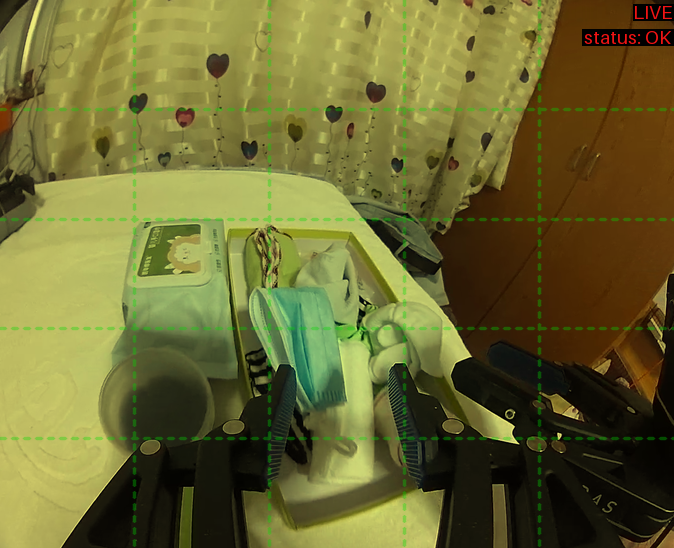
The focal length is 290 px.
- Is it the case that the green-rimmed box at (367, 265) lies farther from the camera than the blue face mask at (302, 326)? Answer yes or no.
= yes
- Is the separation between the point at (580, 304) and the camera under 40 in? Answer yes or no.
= yes
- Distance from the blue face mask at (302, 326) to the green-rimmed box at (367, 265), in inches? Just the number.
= 6.4
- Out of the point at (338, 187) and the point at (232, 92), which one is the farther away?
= point at (338, 187)
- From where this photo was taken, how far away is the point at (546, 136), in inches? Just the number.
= 25.8
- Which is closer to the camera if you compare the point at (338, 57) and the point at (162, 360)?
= point at (162, 360)
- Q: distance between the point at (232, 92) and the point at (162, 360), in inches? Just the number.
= 24.1
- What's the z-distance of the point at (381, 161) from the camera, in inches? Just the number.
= 32.6
